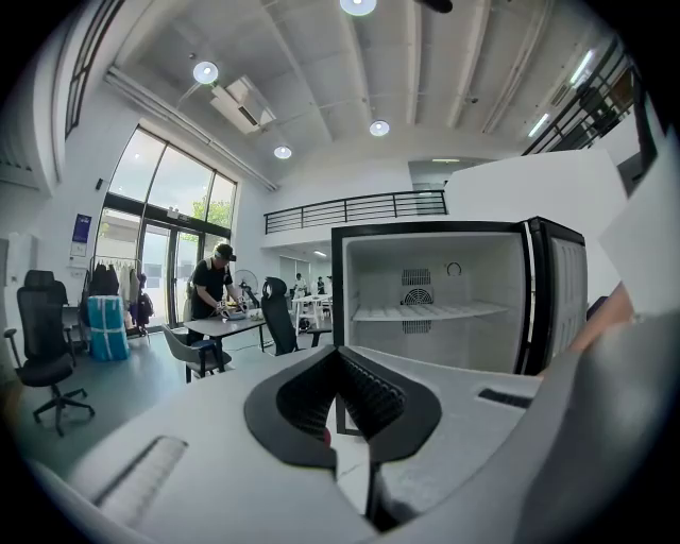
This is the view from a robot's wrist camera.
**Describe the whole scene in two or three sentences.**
A wide fisheye view shows a bright, high-ceilinged workspace with tall glass doors, desks, office chairs and a railed upper level. In front of the gripper is a small open fridge with a white interior and a shelf. On the left, a person in dark clothing and a headset stands working at a table.

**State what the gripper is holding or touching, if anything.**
Nothing that can be clearly seen.

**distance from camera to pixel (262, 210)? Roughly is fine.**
It's 5.2 m away.

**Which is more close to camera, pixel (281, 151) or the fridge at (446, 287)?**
That would be the fridge at (446, 287).

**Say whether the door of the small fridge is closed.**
No, it's open.

